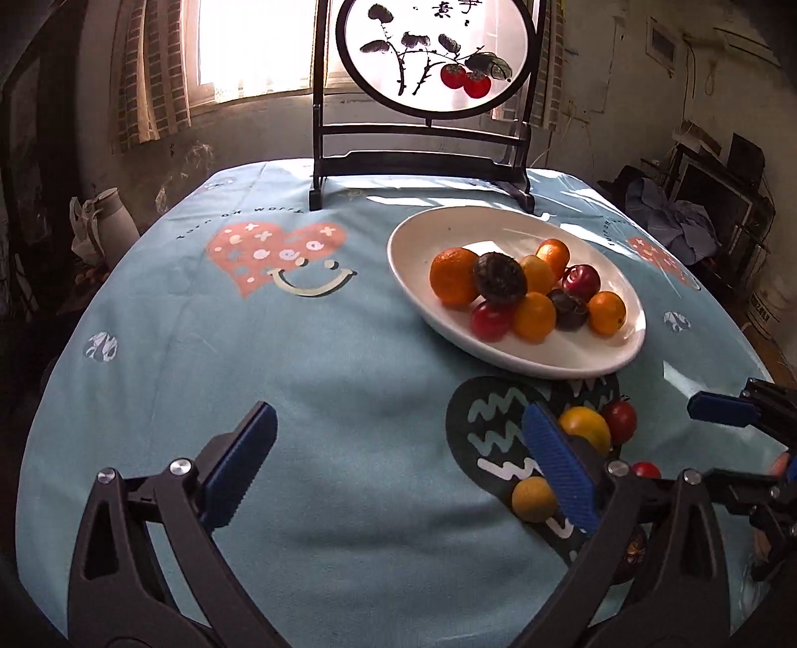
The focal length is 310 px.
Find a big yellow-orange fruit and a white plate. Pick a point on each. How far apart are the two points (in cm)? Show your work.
Big yellow-orange fruit: pixel (452, 279), depth ~ 22.4 cm
White plate: pixel (579, 354), depth ~ 21.6 cm
Offset in the image plane ~ 12.1 cm
Depth offset = 22.4 - 21.6 = 0.8 cm
Straight-line distance = sqrt(offset in the image plane**2 + depth offset**2) = sqrt(12.1**2 + 0.8**2) = 12.1 cm
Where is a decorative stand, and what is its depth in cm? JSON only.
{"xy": [455, 66], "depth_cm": 34.0}
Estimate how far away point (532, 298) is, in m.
0.21
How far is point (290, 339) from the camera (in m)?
0.21
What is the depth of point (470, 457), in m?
0.16
